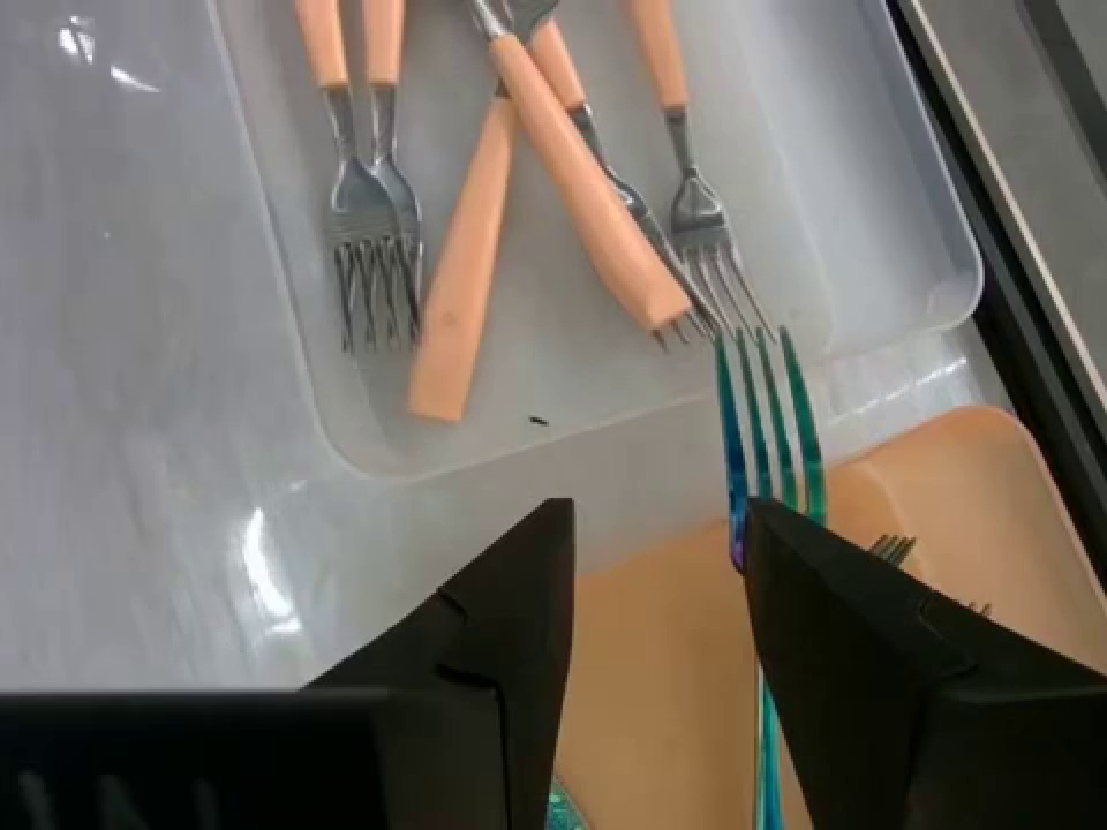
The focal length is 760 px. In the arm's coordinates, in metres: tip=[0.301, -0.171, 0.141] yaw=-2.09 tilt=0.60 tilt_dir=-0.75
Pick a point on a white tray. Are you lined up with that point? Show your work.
White tray: pixel (817, 146)
Where the gripper would land if lowered straight down: (572, 569)
Error right in the image ≈ 0.086 m
Error up in the image ≈ 0.150 m
Image right, in the arm's axes = (cos(yaw), sin(yaw)) = (cos(-2.09), sin(-2.09)) = (-0.496, -0.868)
Image up, in the arm's axes = (-sin(yaw), cos(yaw)) = (0.868, -0.496)
Move = error right * image right + error up * image up = 0.086 * (-0.496, -0.868) + 0.150 * (0.868, -0.496) = (0.088, -0.149) m
Goal = tip + move = (0.301, -0.171) + (0.088, -0.149) = (0.389, -0.320) m
Distance to move = sqrt(0.088^2 + (-0.149)^2) = 0.173 m
Lined up (within 0.02 m)? 0.173 >= 0.02, so no
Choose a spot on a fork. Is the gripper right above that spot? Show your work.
Fork: pixel (360, 208)
Where the gripper would land if lowered straight down: (572, 569)
Error right in the image ≈ -0.072 m
Error up in the image ≈ 0.114 m
Image right, in the arm's axes = (cos(yaw), sin(yaw)) = (cos(-2.09), sin(-2.09)) = (-0.496, -0.868)
Image up, in the arm's axes = (-sin(yaw), cos(yaw)) = (0.868, -0.496)
Move = error right * image right + error up * image up = -0.072 * (-0.496, -0.868) + 0.114 * (0.868, -0.496) = (0.135, 0.006) m
Goal = tip + move = (0.301, -0.171) + (0.135, 0.006) = (0.436, -0.165) m
Distance to move = sqrt(0.135^2 + 0.006^2) = 0.135 m
Lined up (within 0.02 m)? 0.135 >= 0.02, so no
